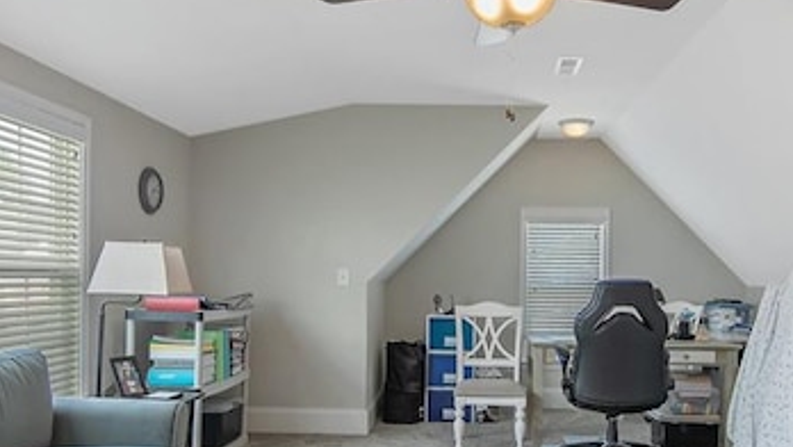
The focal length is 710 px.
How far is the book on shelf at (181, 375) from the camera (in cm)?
398.4
